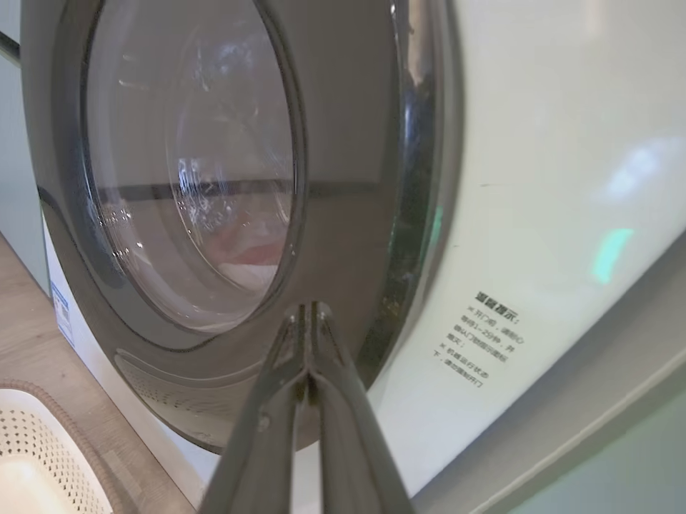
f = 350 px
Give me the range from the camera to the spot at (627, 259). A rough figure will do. 148 millimetres
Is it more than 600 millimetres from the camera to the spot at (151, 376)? No
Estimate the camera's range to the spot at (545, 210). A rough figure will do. 157 millimetres
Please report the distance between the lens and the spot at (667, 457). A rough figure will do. 165 millimetres
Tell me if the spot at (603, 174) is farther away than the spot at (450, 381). No
